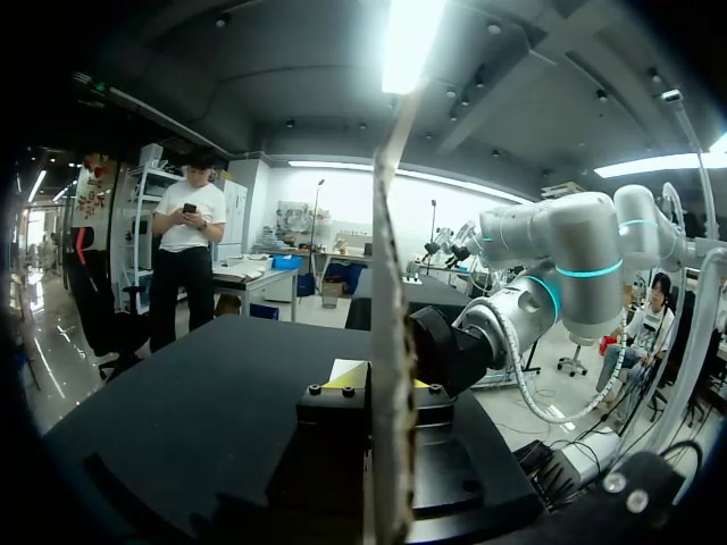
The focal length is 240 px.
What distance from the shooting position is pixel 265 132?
391.0 cm

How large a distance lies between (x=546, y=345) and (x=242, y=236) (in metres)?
5.267

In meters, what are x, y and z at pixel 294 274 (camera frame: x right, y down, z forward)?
(-0.723, -0.060, 2.084)

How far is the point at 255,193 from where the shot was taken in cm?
395.8

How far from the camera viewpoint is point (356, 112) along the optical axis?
3.434 meters

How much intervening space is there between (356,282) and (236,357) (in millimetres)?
3739

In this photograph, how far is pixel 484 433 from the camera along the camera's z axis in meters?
0.298

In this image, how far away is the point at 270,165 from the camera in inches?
172.61

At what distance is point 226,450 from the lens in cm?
20.7

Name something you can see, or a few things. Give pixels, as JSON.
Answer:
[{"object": "panel", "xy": [392, 284]}]

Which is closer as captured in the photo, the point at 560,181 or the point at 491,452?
the point at 491,452

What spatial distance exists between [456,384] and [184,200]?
5.416 ft

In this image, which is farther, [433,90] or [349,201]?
[349,201]

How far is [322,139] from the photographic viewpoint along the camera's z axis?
4.038 m

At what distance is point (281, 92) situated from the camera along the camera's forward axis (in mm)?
2687

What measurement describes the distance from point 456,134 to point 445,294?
307.4 centimetres

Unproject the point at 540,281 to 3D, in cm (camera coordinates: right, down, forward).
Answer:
(24.5, 0.0, 29.3)

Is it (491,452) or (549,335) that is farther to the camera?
(549,335)
